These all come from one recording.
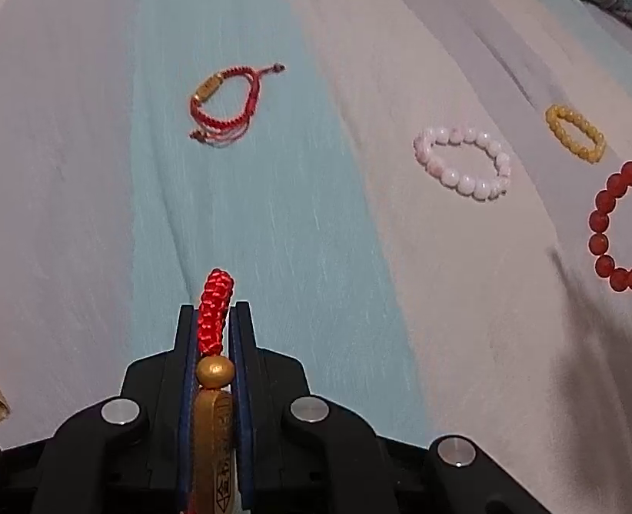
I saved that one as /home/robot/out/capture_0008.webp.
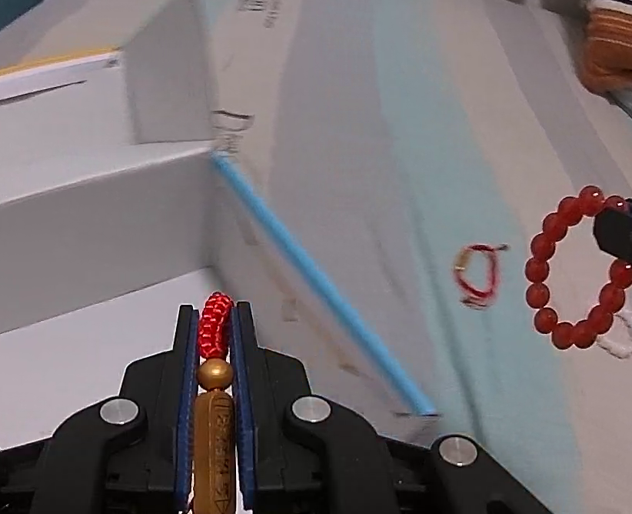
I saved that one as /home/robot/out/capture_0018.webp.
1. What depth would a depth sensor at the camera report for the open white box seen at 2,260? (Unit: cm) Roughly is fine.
~27 centimeters
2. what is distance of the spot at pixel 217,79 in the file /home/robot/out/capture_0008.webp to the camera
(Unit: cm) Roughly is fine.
~32 centimeters
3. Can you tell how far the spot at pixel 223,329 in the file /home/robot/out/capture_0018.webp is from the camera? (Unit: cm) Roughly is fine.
~11 centimeters
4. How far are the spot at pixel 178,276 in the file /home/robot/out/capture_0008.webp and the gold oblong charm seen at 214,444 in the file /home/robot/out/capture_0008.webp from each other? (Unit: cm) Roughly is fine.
~15 centimeters
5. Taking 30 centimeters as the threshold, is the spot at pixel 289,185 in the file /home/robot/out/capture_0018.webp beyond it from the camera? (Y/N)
Y
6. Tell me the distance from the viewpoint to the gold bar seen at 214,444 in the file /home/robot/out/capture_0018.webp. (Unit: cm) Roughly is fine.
~9 centimeters
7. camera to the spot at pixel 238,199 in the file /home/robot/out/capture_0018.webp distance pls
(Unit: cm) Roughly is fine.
~31 centimeters
